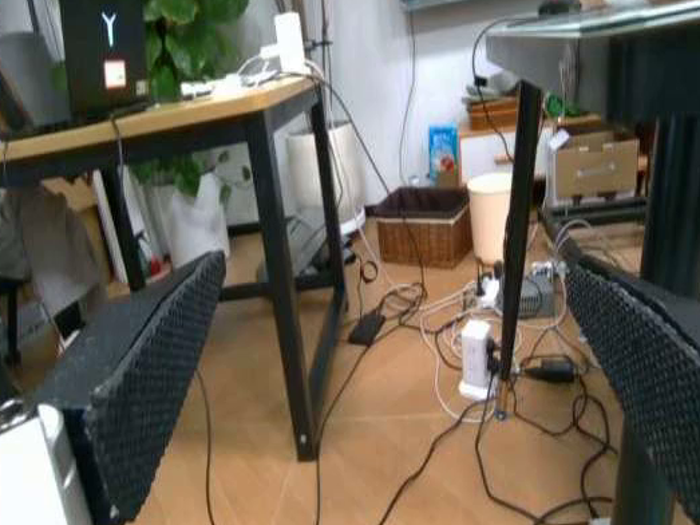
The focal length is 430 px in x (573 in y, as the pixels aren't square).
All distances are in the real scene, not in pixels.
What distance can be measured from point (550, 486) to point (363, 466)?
45.5 cm

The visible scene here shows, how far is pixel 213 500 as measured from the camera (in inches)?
44.88

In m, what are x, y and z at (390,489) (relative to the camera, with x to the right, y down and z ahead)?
(0.102, 0.419, 1.057)

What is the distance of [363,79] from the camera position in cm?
257.7

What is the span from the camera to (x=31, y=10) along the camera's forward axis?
8.710 ft

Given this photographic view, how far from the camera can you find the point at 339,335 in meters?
1.65

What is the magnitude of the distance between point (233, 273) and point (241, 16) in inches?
41.17

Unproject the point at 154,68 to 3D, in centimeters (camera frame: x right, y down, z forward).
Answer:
(-95.0, -70.7, 213.2)

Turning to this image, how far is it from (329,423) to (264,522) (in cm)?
30.1

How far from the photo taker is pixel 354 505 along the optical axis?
1.04 meters

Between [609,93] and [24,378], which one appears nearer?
[609,93]

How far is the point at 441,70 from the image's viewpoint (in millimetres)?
2481

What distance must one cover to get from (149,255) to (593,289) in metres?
2.75

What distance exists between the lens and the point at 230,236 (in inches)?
114.22

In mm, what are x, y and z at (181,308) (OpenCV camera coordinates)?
(-39, 8, 102)

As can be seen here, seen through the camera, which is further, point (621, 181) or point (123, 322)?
point (621, 181)

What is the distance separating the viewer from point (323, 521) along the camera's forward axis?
1.02 metres

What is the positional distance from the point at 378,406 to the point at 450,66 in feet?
5.64

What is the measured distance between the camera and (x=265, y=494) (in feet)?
3.67

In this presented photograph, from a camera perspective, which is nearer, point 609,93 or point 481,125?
point 609,93

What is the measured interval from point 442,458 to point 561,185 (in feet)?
4.55

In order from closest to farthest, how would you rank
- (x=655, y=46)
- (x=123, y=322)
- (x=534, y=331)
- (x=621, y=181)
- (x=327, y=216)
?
(x=123, y=322) < (x=655, y=46) < (x=534, y=331) < (x=327, y=216) < (x=621, y=181)

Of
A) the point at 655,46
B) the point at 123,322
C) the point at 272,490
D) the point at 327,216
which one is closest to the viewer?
the point at 123,322
